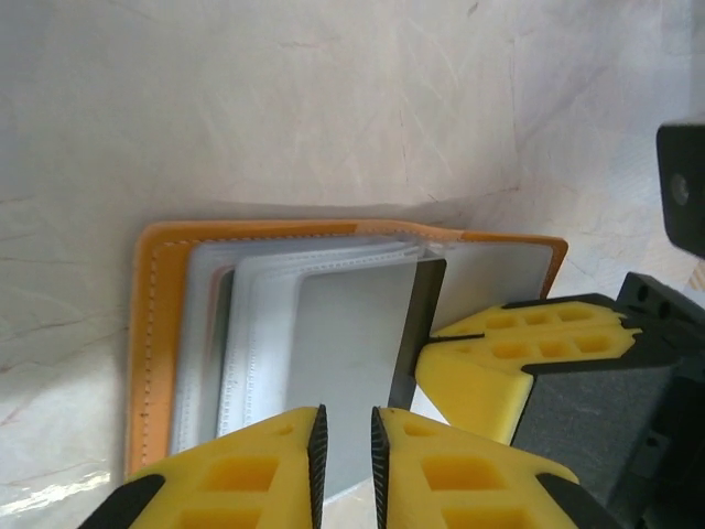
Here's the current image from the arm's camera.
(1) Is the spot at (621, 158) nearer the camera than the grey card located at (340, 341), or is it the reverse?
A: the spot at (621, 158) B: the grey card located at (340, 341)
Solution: B
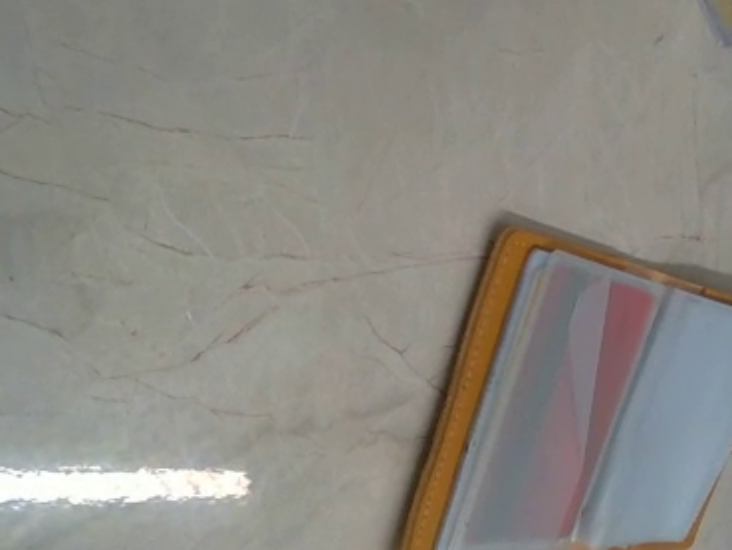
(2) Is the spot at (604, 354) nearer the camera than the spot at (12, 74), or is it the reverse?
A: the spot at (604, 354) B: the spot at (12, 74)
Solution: B
